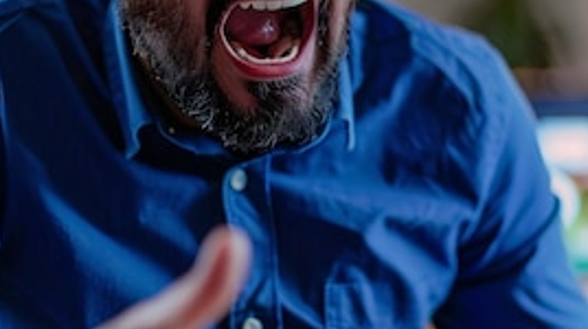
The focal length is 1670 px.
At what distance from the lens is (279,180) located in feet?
4.80

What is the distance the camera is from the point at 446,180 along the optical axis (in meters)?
1.52

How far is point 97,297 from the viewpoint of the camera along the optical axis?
1414 millimetres

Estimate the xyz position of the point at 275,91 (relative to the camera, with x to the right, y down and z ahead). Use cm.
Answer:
(-2, -6, 136)

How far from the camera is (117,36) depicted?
4.88ft

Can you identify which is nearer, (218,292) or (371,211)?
(218,292)

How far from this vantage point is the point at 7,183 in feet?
4.61

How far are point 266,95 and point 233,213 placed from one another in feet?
0.44

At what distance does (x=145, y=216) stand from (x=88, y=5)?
0.76 ft

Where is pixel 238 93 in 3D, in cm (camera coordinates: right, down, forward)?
(-5, -6, 136)

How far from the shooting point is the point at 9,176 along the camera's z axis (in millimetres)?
1405

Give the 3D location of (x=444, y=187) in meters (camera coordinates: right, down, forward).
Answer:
(0.14, 0.02, 1.51)

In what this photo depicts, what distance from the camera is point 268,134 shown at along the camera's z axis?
1391 mm

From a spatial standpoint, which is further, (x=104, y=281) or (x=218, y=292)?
(x=104, y=281)

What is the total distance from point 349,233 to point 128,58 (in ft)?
0.81

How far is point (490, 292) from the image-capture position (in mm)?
1512

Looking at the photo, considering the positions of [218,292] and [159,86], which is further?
[159,86]

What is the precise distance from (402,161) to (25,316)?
36cm

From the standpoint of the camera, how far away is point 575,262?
12.5ft

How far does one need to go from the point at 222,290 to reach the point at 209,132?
0.74 metres

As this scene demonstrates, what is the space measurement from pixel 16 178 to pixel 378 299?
0.33 metres
